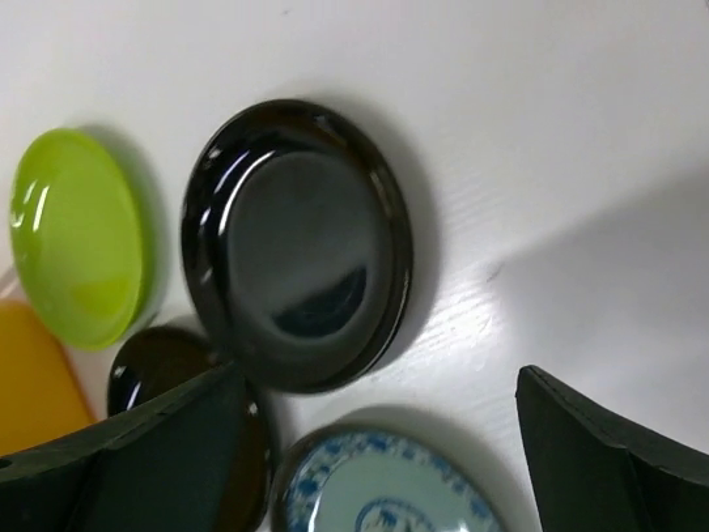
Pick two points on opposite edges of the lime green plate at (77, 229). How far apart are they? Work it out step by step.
Real size ≈ 15.0 cm
Edge pixels: (60, 130), (96, 348)
Size in the image = √((96 - 60)² + (348 - 130)²) = 221 px
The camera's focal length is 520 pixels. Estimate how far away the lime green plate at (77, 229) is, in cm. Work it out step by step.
Distance = focal length · real size / size in the image = 520 · 15.0 / 221 = 35.3 cm
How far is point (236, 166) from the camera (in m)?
0.276
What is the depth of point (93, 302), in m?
0.368
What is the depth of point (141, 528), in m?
0.090
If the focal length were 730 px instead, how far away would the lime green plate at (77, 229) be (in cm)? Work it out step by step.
Distance = focal length · real size / size in the image = 730 · 15.0 / 221 = 49.5 cm
